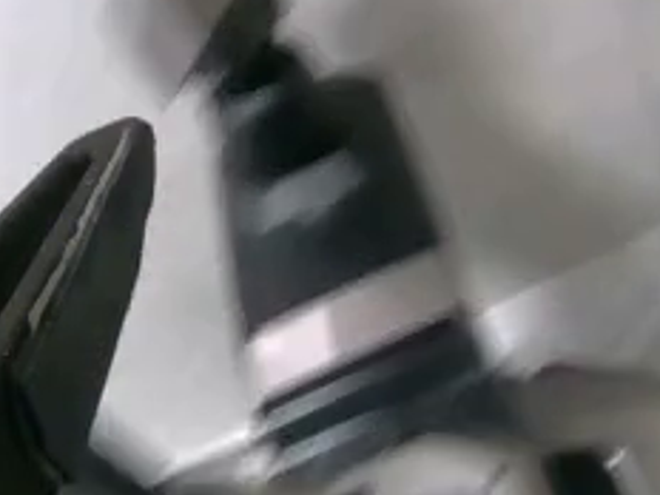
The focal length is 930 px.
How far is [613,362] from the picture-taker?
0.983m

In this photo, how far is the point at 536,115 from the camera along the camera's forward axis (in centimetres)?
93.3

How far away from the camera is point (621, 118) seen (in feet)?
3.132

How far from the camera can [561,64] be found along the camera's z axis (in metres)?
0.889

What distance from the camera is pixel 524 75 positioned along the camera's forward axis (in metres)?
0.892

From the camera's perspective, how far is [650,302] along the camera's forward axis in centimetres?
99.9

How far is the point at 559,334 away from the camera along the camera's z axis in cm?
103.1
